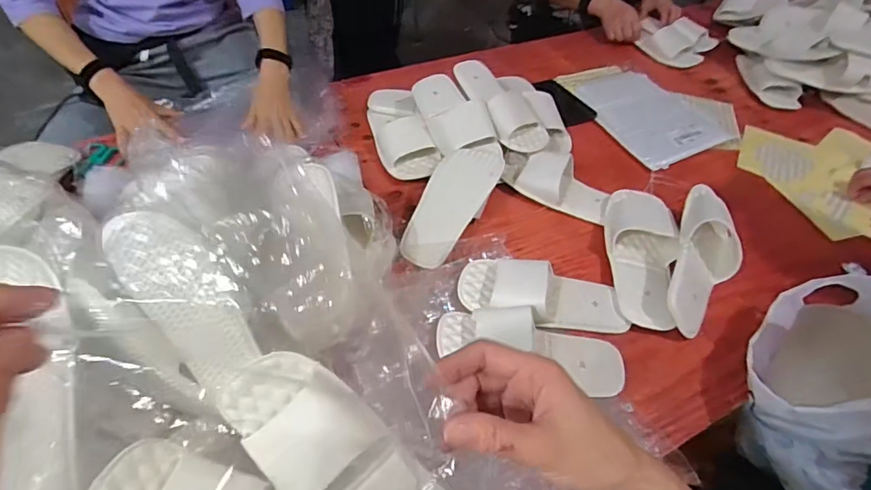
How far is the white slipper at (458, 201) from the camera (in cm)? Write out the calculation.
Edge pixels: (484, 147), (412, 263)
Real span parallel to the image plane: about 22.3 cm
Span in pixels = sqrt((484 - 412)^2 + (263 - 147)^2) = 137 px
Focal length: about 490 px
Depth = focal length * real span / span in pixels = 490 * 22.3 / 137 = 79.8 cm
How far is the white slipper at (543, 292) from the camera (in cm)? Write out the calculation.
Edge pixels: (457, 284), (630, 323)
Real span parallel to the image plane: about 25.0 cm
Span in pixels = sqrt((630 - 457)^2 + (323 - 284)^2) = 177 px
Depth = focal length * real span / span in pixels = 490 * 25.0 / 177 = 69.2 cm
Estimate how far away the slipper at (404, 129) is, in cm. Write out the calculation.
Edge pixels: (378, 90), (421, 179)
Real span parallel to the image plane: about 18.5 cm
Span in pixels = sqrt((421 - 378)^2 + (179 - 90)^2) = 99 px
Depth = focal length * real span / span in pixels = 490 * 18.5 / 99 = 91.6 cm
